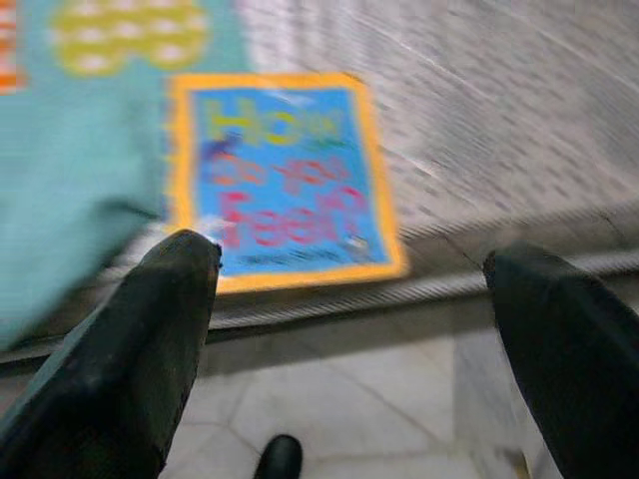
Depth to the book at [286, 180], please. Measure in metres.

0.293 m.

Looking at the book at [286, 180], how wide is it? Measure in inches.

6.0 in.

